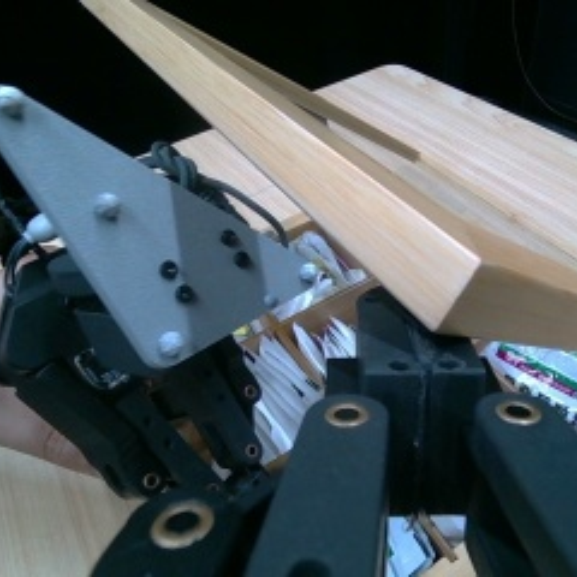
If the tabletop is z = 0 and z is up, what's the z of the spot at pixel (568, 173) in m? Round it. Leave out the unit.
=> 0.00
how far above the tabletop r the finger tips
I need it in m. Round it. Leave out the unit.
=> 0.19
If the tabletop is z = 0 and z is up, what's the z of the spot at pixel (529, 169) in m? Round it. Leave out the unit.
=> 0.00
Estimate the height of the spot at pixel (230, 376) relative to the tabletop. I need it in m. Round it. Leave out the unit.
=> 0.12
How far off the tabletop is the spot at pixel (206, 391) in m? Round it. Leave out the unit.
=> 0.12
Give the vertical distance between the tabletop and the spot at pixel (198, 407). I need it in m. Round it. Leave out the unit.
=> 0.12
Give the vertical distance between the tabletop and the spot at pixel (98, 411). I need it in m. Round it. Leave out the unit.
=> 0.14
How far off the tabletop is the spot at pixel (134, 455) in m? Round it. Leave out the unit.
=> 0.13
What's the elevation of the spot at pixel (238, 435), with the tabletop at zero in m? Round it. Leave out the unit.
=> 0.11
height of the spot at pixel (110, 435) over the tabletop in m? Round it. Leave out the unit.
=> 0.13
